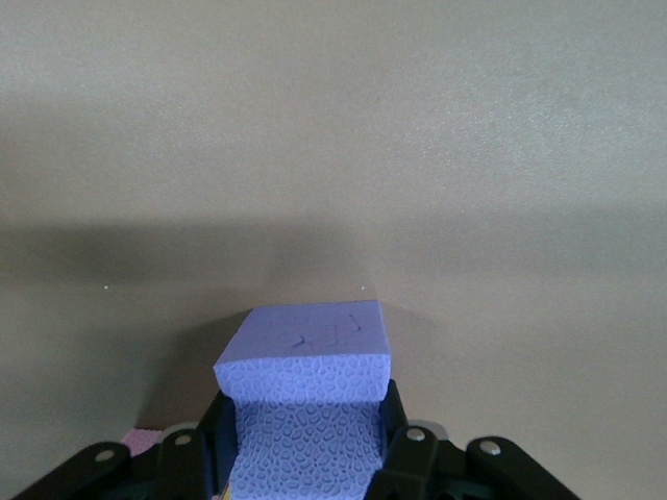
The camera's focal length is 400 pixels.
Point (x=49, y=116) or the purple block seen at (x=307, y=391), which one's closer?
Answer:
purple block seen at (x=307, y=391)
Compare the depth of point (x=109, y=247) and point (x=364, y=468). Which is farther?
Answer:
point (x=109, y=247)
How far away does point (x=360, y=401) sit from the point where this was shot in millimeters? Just the number.
Answer:
136
How far back from the lens is point (x=482, y=216) in millimeters? Just the number.
Answer:
185
What's the z-distance of point (x=397, y=473) from the camera in millimeters? Just the number.
Answer:
91
Please compute the straight-line distance between the purple block seen at (x=307, y=391) and point (x=364, y=468). Use millimeters. Just the number.
Answer:
32
Quick one: depth of point (x=216, y=402) in millimeters? Just the number.
Answer:
138
